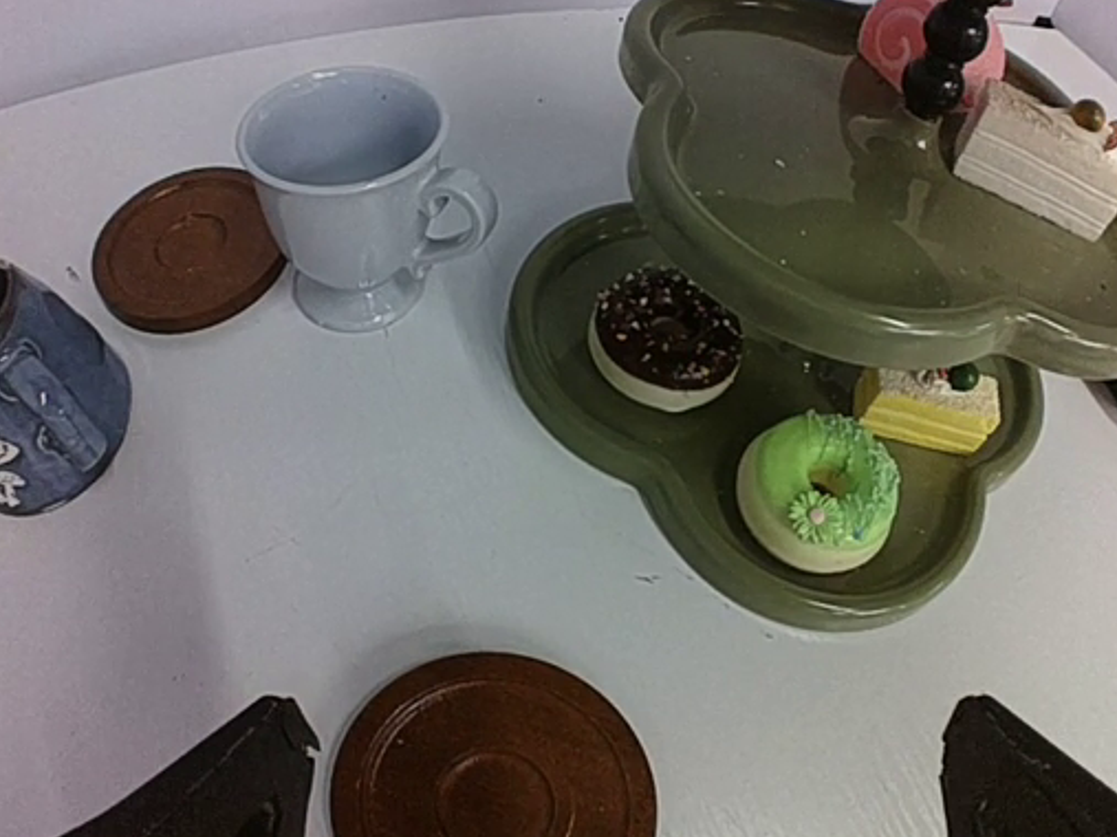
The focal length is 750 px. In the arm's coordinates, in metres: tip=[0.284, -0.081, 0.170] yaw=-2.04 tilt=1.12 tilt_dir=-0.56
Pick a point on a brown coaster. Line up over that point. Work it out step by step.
Brown coaster: pixel (494, 785)
Going straight down, the gripper lands at: (538, 817)
Error right in the picture ≈ -0.015 m
Error up in the picture ≈ 0.009 m
Picture right, in the arm's axes = (cos(yaw), sin(yaw)) = (cos(-2.04), sin(-2.04)) = (-0.452, -0.892)
Picture up, in the arm's axes = (-sin(yaw), cos(yaw)) = (0.892, -0.452)
Move = error right × picture right + error up × picture up = -0.015 × (-0.452, -0.892) + 0.009 × (0.892, -0.452) = (0.015, 0.009) m
New position = tip + move = (0.284, -0.081) + (0.015, 0.009) = (0.299, -0.072) m
Distance to move = √(0.015² + 0.009²) = 0.017 m
Lined up before the move (within 0.02 m)? 0.017 < 0.02, so yes
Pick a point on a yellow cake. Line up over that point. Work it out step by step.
Yellow cake: pixel (935, 408)
Going straight down, the gripper lands at: (538, 817)
Error right in the picture ≈ 0.166 m
Error up in the picture ≈ 0.166 m
Picture right, in the arm's axes = (cos(yaw), sin(yaw)) = (cos(-2.04), sin(-2.04)) = (-0.452, -0.892)
Picture up, in the arm's axes = (-sin(yaw), cos(yaw)) = (0.892, -0.452)
Move = error right × picture right + error up × picture up = 0.166 × (-0.452, -0.892) + 0.166 × (0.892, -0.452) = (0.073, -0.223) m
New position = tip + move = (0.284, -0.081) + (0.073, -0.223) = (0.357, -0.304) m
Distance to move = √(0.073² + (-0.223)²) = 0.235 m
Lined up before the move (within 0.02 m)? 0.235 ≥ 0.02, so no
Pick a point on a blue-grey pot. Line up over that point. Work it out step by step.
Blue-grey pot: pixel (25, 388)
Going straight down, the gripper lands at: (538, 817)
Error right in the picture ≈ -0.188 m
Error up in the picture ≈ 0.097 m
Picture right, in the arm's axes = (cos(yaw), sin(yaw)) = (cos(-2.04), sin(-2.04)) = (-0.452, -0.892)
Picture up, in the arm's axes = (-sin(yaw), cos(yaw)) = (0.892, -0.452)
Move = error right × picture right + error up × picture up = -0.188 × (-0.452, -0.892) + 0.097 × (0.892, -0.452) = (0.171, 0.124) m
New position = tip + move = (0.284, -0.081) + (0.171, 0.124) = (0.455, 0.043) m
Distance to move = √(0.171² + 0.124²) = 0.211 m
Lined up before the move (within 0.02 m)? 0.211 ≥ 0.02, so no
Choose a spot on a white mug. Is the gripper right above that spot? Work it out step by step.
White mug: pixel (366, 190)
Going straight down, the gripper lands at: (538, 817)
Error right in the picture ≈ -0.083 m
Error up in the picture ≈ 0.192 m
Picture right, in the arm's axes = (cos(yaw), sin(yaw)) = (cos(-2.04), sin(-2.04)) = (-0.452, -0.892)
Picture up, in the arm's axes = (-sin(yaw), cos(yaw)) = (0.892, -0.452)
Move = error right × picture right + error up × picture up = -0.083 × (-0.452, -0.892) + 0.192 × (0.892, -0.452) = (0.209, -0.013) m
New position = tip + move = (0.284, -0.081) + (0.209, -0.013) = (0.493, -0.094) m
Distance to move = √(0.209² + (-0.013)²) = 0.209 m
Lined up (within 0.02 m)? 0.209 ≥ 0.02, so no
